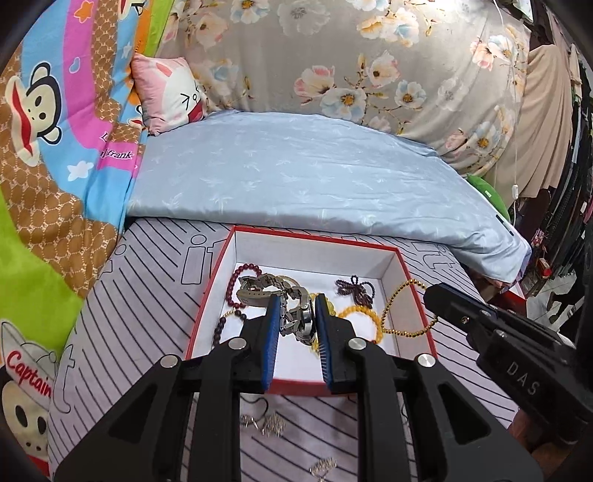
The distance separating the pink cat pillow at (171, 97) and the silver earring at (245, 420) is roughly 934 mm.
